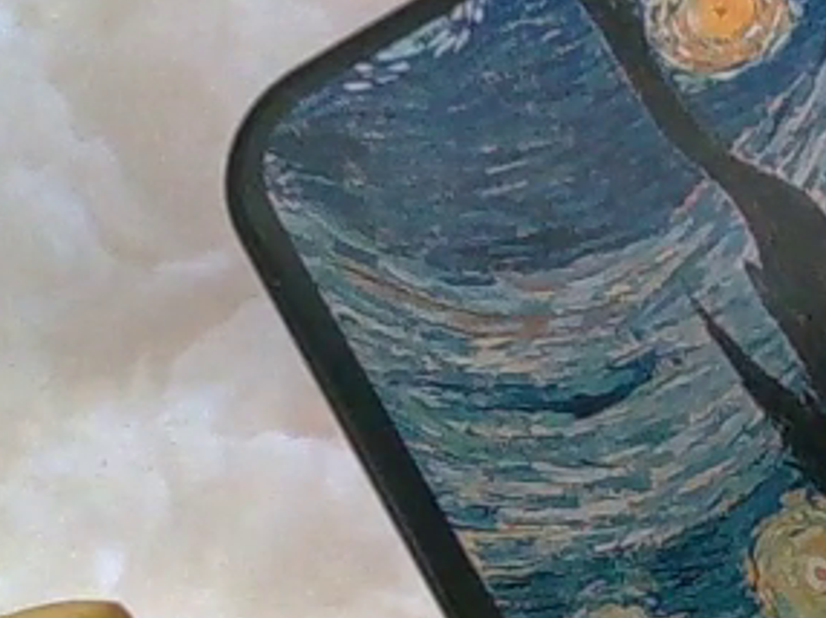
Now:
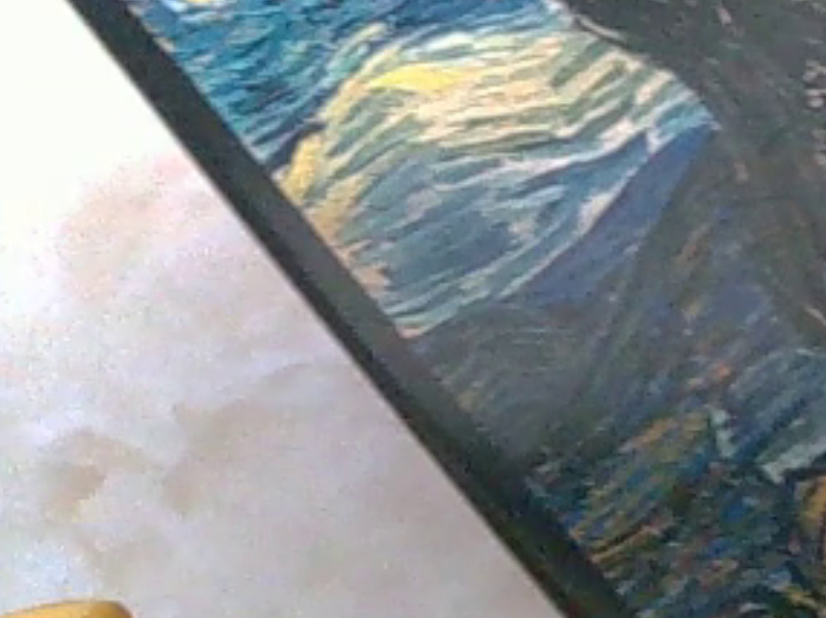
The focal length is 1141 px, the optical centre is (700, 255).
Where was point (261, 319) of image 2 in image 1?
out of view
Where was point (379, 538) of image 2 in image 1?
out of view
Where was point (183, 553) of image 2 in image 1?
out of view
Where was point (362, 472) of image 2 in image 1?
out of view
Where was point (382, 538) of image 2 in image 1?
out of view
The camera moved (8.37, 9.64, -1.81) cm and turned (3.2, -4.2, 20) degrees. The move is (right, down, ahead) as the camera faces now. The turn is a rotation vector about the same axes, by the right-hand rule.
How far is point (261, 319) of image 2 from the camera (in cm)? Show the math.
Same point in image 1: out of view, so can't triangulate
Depth ≈ 20.5 cm
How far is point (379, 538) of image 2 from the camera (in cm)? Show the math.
Same point in image 1: out of view, so can't triangulate
Depth ≈ 19.0 cm
